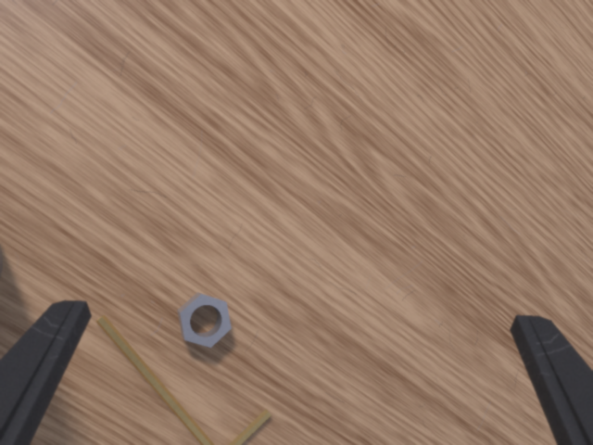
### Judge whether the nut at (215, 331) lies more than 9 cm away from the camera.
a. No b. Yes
b

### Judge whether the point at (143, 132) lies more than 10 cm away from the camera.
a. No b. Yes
b

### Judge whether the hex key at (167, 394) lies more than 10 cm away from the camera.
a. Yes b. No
a

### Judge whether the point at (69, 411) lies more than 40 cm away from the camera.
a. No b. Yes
a

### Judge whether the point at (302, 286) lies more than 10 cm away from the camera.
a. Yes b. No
a

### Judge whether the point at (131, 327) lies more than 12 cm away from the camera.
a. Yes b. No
a

